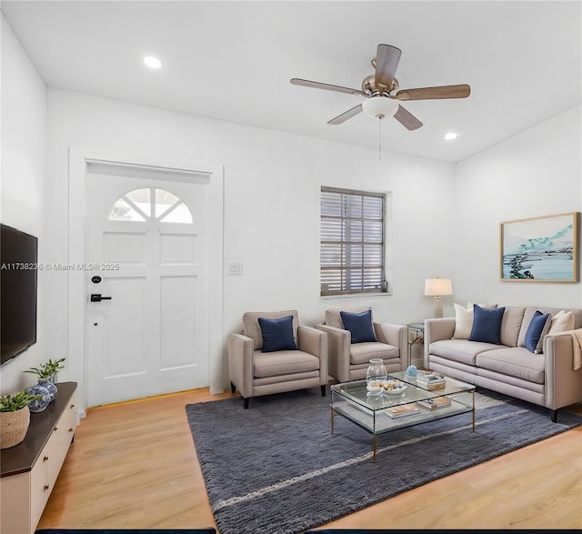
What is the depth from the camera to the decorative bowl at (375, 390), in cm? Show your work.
Edges: (366, 389), (383, 390)
Physical size across the line of sight: about 12.5 cm
Size in the image = sqrt((383 - 366)^2 + (390 - 389)^2) = 17 px
Focal length: about 360 px
Distance = focal length * physical size / size in the image = 360 * 12.5 / 17 = 264.7 cm
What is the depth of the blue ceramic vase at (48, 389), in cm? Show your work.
Edges: (39, 379), (53, 400)
Physical size across the line of sight: about 16.3 cm
Size in the image = sqrt((53 - 39)^2 + (400 - 379)^2) = 25 px
Distance = focal length * physical size / size in the image = 360 * 16.3 / 25 = 234.7 cm
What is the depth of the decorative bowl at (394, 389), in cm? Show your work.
Edges: (383, 388), (406, 388)
Physical size across the line of sight: about 16.5 cm
Size in the image = 406 - 383 = 23 px
Distance = focal length * physical size / size in the image = 360 * 16.5 / 23 = 258.3 cm
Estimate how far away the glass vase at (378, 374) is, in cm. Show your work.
Edges: (378, 358), (374, 394)
Physical size across the line of sight: about 26.8 cm
Size in the image = sqrt((378 - 374)^2 + (394 - 358)^2) = 36 px
Distance = focal length * physical size / size in the image = 360 * 26.8 / 36 = 268.0 cm
